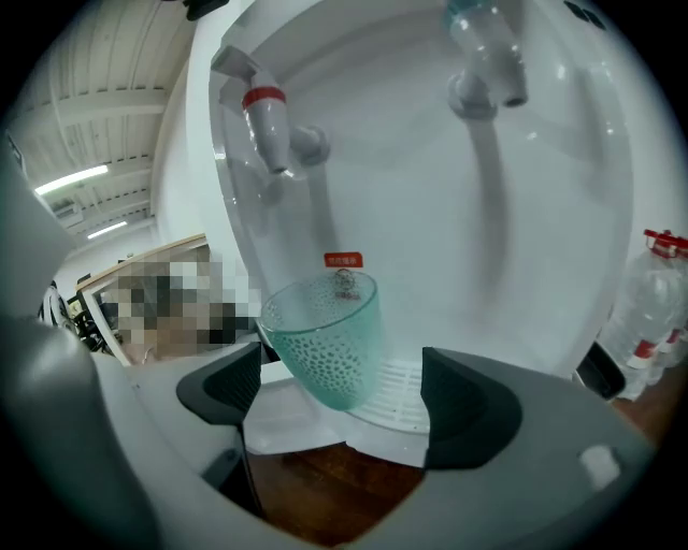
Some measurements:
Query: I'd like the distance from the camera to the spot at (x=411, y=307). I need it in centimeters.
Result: 12.3 cm.
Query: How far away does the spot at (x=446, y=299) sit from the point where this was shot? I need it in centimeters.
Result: 10.8 cm.
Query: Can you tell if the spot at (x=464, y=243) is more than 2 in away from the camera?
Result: Yes.
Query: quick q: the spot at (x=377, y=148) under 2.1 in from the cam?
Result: No.
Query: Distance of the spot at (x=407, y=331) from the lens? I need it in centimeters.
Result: 13.3 cm.
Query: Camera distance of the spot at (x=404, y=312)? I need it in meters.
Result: 0.127 m.
